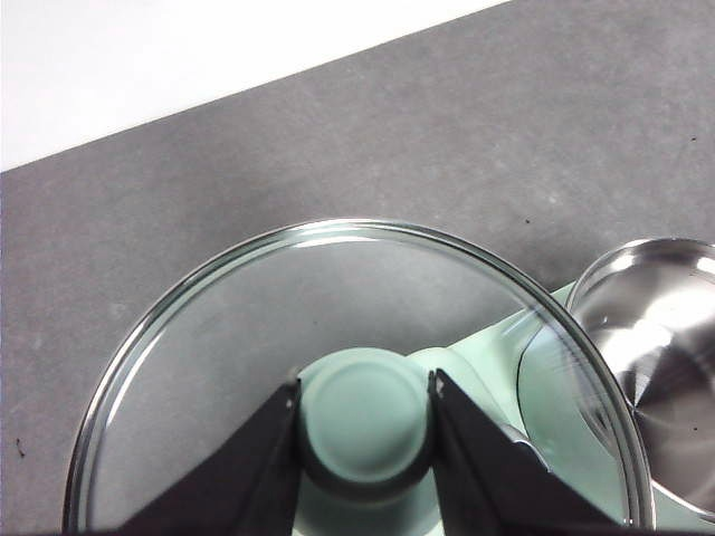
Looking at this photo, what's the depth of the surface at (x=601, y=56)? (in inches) 23.6 in.
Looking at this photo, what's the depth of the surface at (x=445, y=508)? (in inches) 4.1 in.
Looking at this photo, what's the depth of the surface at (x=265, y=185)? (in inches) 19.7 in.
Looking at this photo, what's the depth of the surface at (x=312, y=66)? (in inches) 23.2 in.
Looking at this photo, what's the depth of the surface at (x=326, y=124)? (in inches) 21.4 in.
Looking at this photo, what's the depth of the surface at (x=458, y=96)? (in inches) 22.2 in.
